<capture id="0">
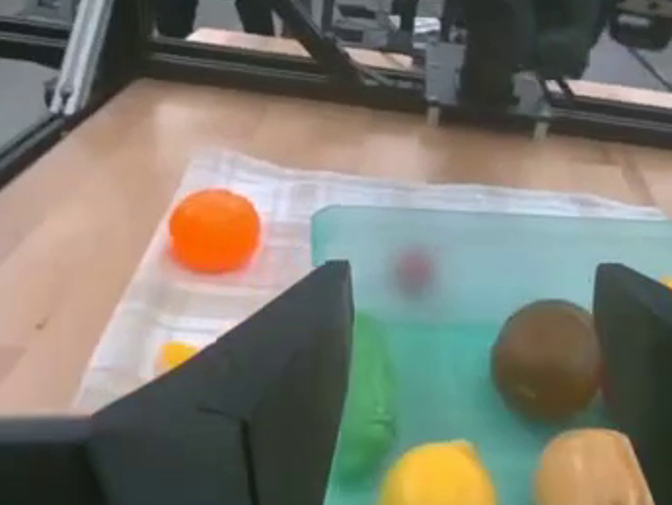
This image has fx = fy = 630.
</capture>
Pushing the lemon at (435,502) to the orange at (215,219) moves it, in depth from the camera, farther
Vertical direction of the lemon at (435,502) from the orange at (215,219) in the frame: down
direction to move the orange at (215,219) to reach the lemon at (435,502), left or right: right
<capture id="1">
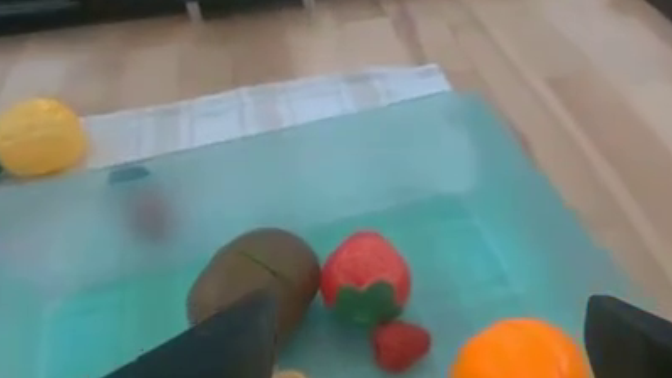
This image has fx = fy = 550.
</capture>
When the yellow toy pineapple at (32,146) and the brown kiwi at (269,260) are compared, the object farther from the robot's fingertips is the yellow toy pineapple.
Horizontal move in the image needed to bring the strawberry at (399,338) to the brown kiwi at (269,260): left.
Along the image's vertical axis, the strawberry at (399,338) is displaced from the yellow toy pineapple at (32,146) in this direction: down.
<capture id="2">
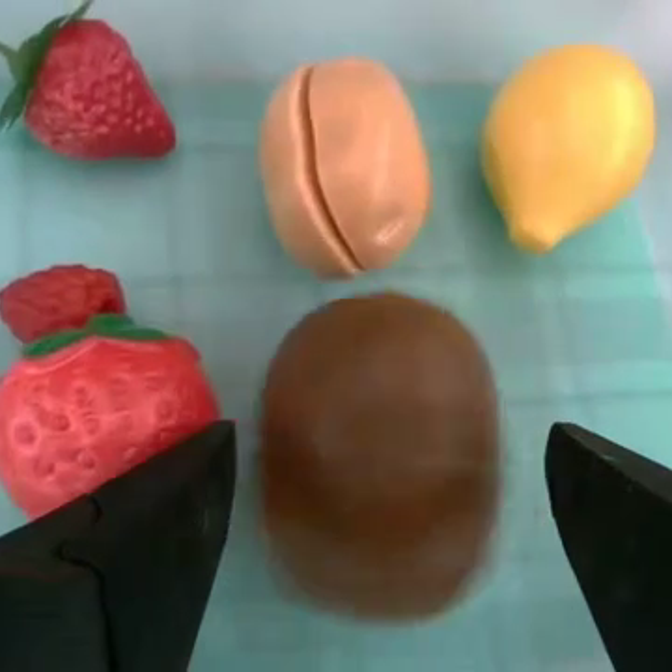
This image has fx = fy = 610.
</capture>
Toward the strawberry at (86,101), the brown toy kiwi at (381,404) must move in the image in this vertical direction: up.
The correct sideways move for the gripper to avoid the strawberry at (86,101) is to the right.
